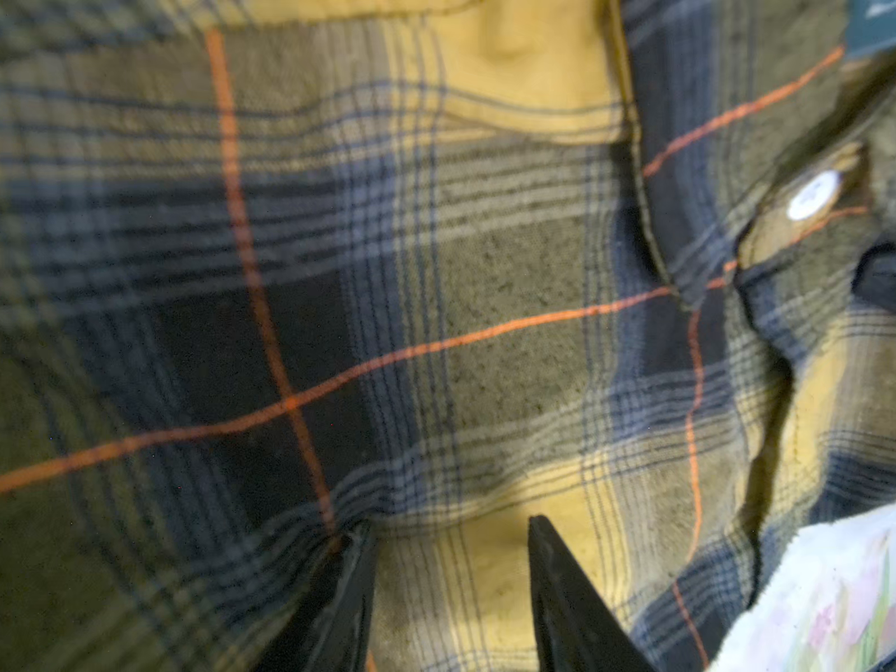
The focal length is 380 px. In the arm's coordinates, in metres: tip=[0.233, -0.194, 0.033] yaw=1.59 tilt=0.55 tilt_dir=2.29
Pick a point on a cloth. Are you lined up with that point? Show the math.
Cloth: pixel (504, 292)
Where the gripper would land: (444, 525)
Gap right in the image ≈ 0.013 m
Gap up in the image ≈ 0.058 m
Image right, in the arm's axes = (cos(yaw), sin(yaw)) = (cos(1.59), sin(1.59)) = (-0.019, 1.000)
Image up, in the arm's axes = (-sin(yaw), cos(yaw)) = (-1.000, -0.019)
Move = gap right × image right + gap up × image up = 0.013 × (-0.019, 1.000) + 0.058 × (-1.000, -0.019) = (-0.058, 0.012) m
Goal = tip + move = (0.233, -0.194) + (-0.058, 0.012) = (0.175, -0.182) m
Length of the move = √((-0.058)² + 0.012²) = 0.059 m
Lined up (within 0.02 m)? 0.059 ≥ 0.02, so no
